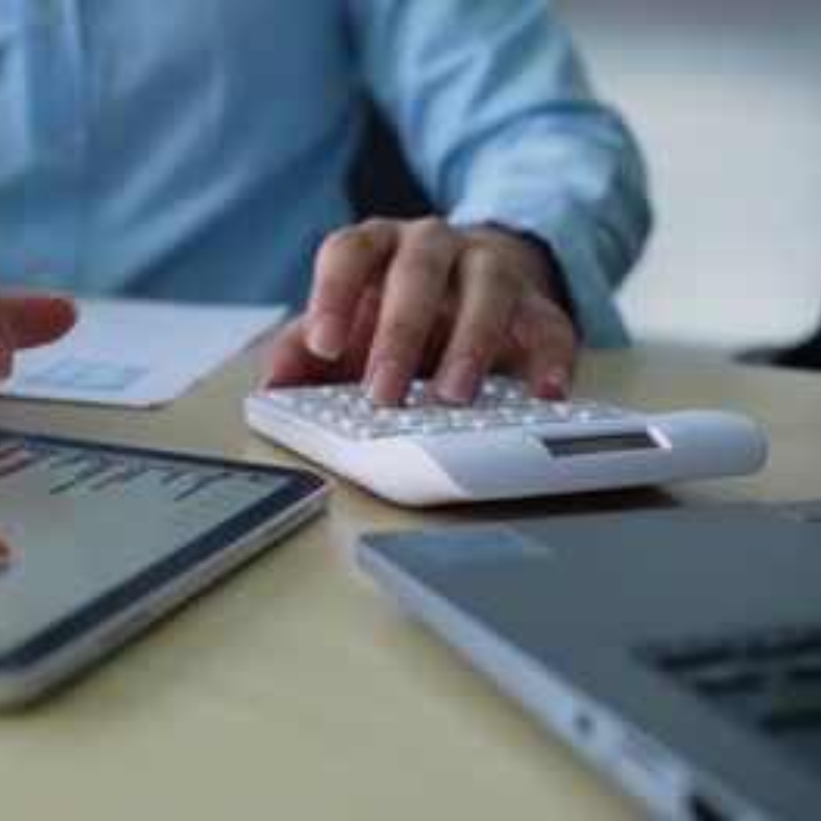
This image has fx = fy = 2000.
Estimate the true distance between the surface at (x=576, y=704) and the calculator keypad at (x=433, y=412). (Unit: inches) 8
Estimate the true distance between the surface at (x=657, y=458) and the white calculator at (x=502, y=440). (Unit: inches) 2
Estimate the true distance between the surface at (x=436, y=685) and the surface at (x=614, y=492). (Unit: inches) 6
